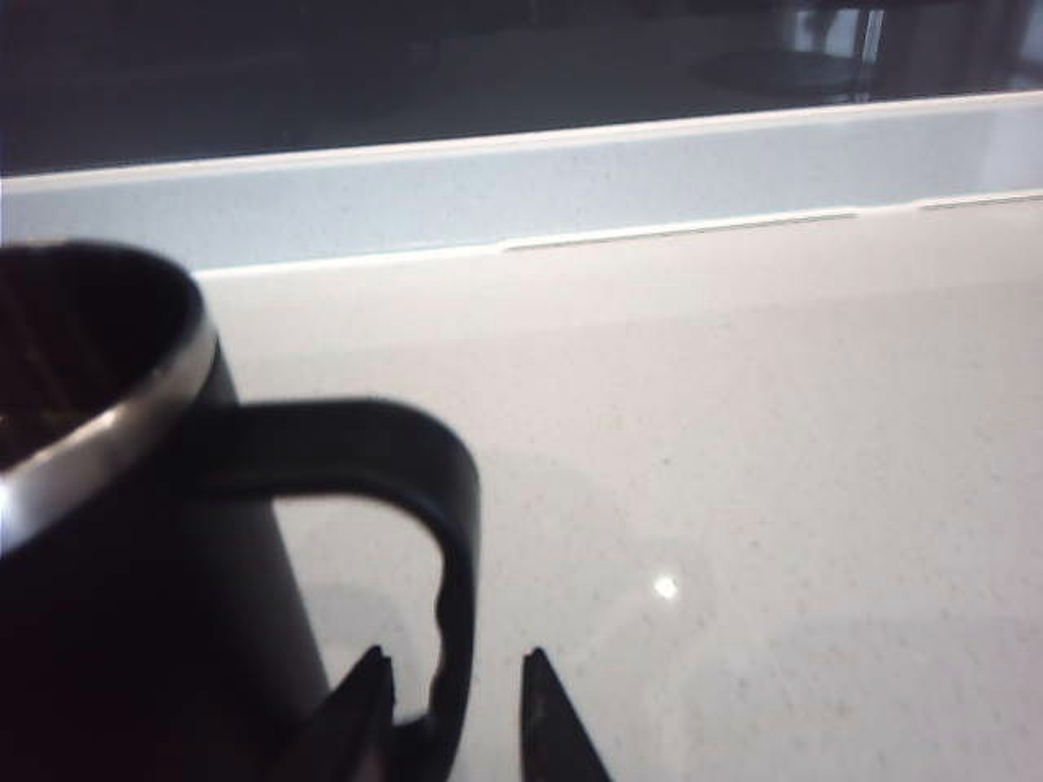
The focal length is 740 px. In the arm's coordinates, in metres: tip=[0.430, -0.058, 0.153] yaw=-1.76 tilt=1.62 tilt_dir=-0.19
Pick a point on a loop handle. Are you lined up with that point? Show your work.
Loop handle: pixel (448, 504)
Going straight down, the gripper lands at: (461, 677)
Error right in the image ~ 0.001 m
Error up in the image ~ -0.001 m
Image right, in the arm's axes = (cos(yaw), sin(yaw)) = (cos(-1.76), sin(-1.76)) = (-0.188, -0.982)
Image up, in the arm's axes = (-sin(yaw), cos(yaw)) = (0.982, -0.188)
Move = error right * image right + error up * image up = 0.001 * (-0.188, -0.982) + (-0.001) * (0.982, -0.188) = (-0.001, -0.001) m
Target = tip + move = (0.430, -0.058) + (-0.001, -0.001) = (0.429, -0.059) m
Distance to move = sqrt((-0.001)**2 + (-0.001)**2) = 0.001 m
Lined up (within 0.02 m)? 0.001 < 0.02, so yes
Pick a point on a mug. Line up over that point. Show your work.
Mug: pixel (113, 540)
Going straight down, the gripper lands at: (461, 677)
Error right in the image ~ -0.032 m
Error up in the image ~ -0.009 m (as if seen from straight overhead; perspective puts the point's pixel above the landing spot)
Image right, in the arm's axes = (cos(yaw), sin(yaw)) = (cos(-1.76), sin(-1.76)) = (-0.188, -0.982)
Image up, in the arm's axes = (-sin(yaw), cos(yaw)) = (0.982, -0.188)
Move = error right * image right + error up * image up = -0.032 * (-0.188, -0.982) + (-0.009) * (0.982, -0.188) = (-0.003, 0.033) m
Target = tip + move = (0.430, -0.058) + (-0.003, 0.033) = (0.427, -0.025) m
Distance to move = sqrt((-0.003)**2 + 0.033**2) = 0.033 m
Lined up to begin with (within 0.02 m)? 0.033 >= 0.02, so no
